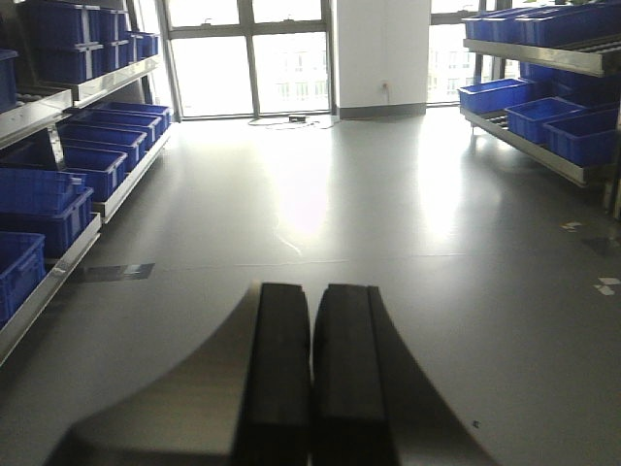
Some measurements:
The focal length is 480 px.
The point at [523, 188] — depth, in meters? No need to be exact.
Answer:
The point at [523, 188] sits 2.65 m from the camera.
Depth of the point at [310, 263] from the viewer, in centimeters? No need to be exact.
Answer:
From the viewpoint of this photo, the point at [310, 263] is 207 cm away.
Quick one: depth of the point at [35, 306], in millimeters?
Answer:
The point at [35, 306] appears at a camera distance of 1536 mm.
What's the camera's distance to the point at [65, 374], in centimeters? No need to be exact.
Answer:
The camera is separated from the point at [65, 374] by 154 cm.
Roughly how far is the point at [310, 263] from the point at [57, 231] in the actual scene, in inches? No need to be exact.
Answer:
A straight line from the point at [310, 263] to the point at [57, 231] would be 39 in long.
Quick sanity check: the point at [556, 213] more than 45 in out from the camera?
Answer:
Yes
